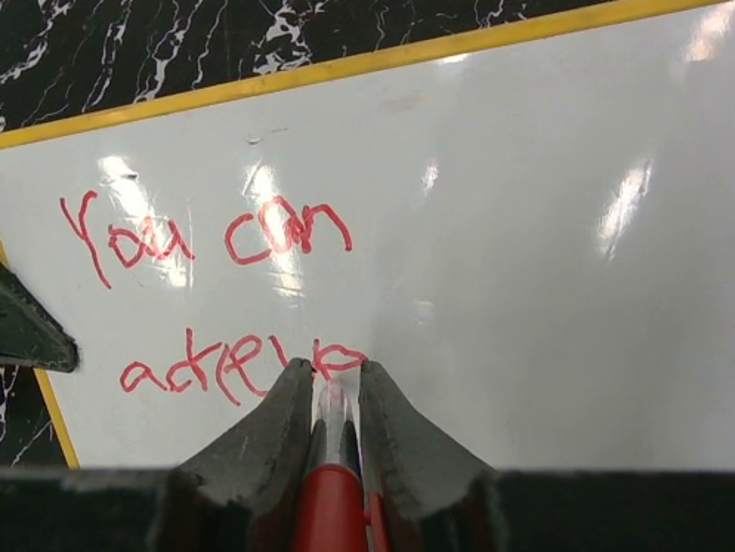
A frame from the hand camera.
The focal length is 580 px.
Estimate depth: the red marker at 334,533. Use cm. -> 7.3 cm
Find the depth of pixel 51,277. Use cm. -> 23.3 cm
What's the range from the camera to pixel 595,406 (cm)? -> 19.4 cm
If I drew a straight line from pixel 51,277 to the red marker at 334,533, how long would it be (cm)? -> 20.6 cm
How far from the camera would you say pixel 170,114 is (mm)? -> 201 mm
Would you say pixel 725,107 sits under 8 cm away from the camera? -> nope
